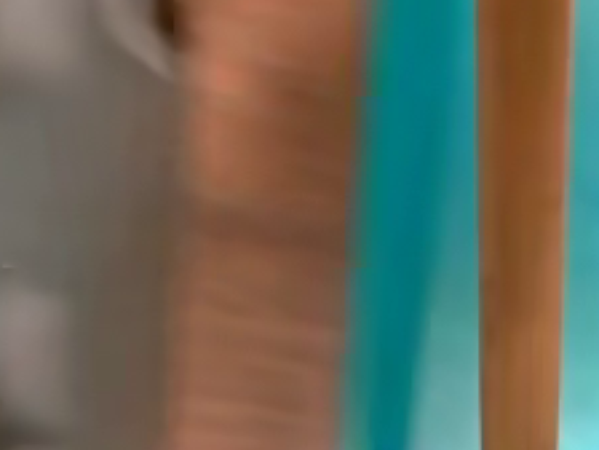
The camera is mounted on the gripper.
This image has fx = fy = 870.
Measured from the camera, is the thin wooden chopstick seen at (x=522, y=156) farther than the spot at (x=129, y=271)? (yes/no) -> No.
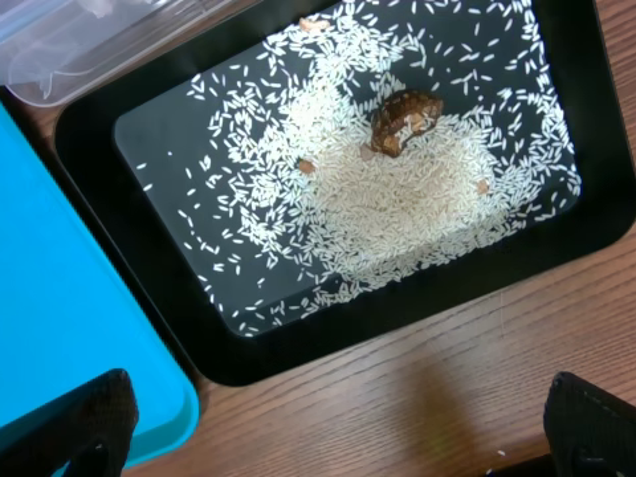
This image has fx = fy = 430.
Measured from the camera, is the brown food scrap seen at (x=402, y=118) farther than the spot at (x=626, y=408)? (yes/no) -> Yes.
